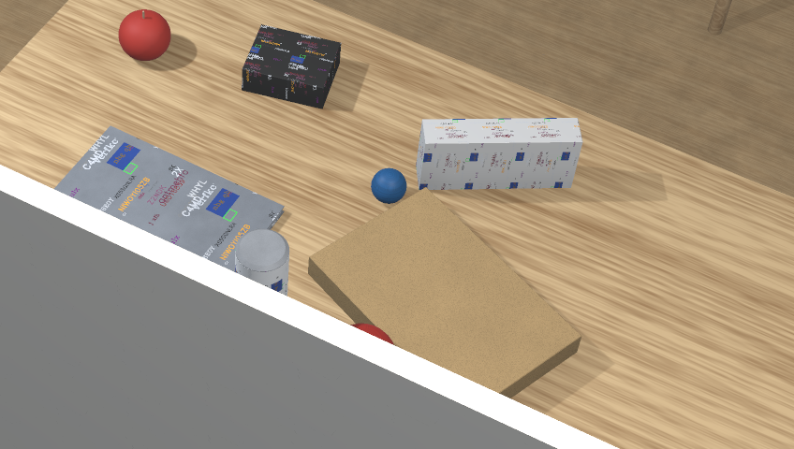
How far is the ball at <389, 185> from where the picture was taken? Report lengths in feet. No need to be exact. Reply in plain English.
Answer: It's roughly 6 ft from the lens.
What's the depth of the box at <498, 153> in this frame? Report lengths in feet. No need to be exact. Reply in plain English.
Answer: Around 6 ft.
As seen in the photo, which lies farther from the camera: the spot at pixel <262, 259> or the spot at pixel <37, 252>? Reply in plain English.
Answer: The spot at pixel <262, 259> is more distant.
